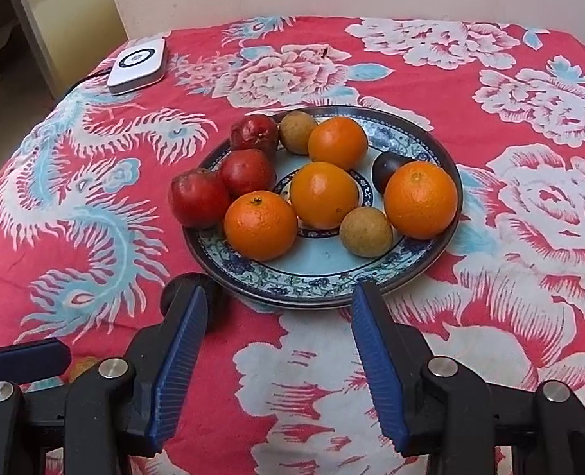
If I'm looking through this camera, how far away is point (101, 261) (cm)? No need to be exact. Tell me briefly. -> The camera is separated from point (101, 261) by 21 centimetres.
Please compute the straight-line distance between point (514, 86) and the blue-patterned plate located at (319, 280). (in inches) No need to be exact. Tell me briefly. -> Point (514, 86) and the blue-patterned plate located at (319, 280) sit about 9 inches from each other.
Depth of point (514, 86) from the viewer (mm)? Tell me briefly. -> The range from the camera to point (514, 86) is 267 millimetres.
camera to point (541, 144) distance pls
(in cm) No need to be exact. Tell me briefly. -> Point (541, 144) is at a depth of 22 centimetres.
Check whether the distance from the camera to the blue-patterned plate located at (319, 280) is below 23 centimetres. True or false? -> true
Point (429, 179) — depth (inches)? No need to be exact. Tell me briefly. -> In this image, the depth of point (429, 179) is roughly 6 inches.
